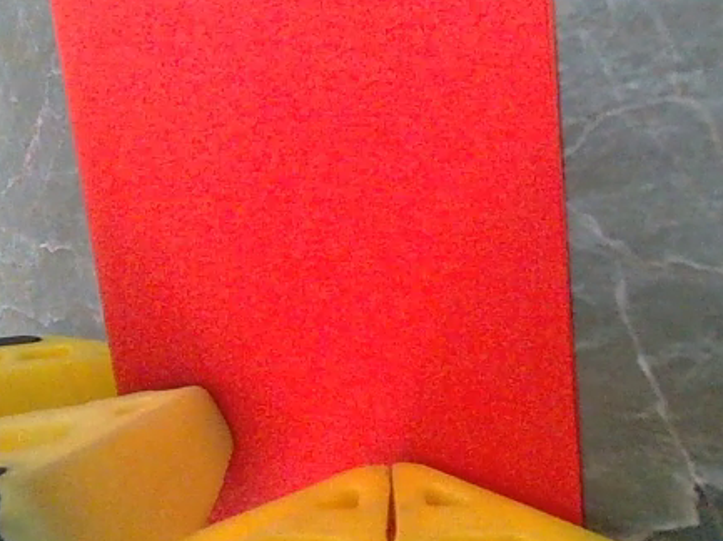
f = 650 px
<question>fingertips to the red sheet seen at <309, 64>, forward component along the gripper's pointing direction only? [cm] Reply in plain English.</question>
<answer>In the gripper's forward direction, the gap from the tips to the red sheet seen at <309, 64> measures 2.0 centimetres.</answer>
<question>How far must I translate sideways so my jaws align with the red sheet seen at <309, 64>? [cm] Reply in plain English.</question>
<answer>Relative to the jaws, the side-to-side position of the red sheet seen at <309, 64> is 1.1 centimetres left.</answer>
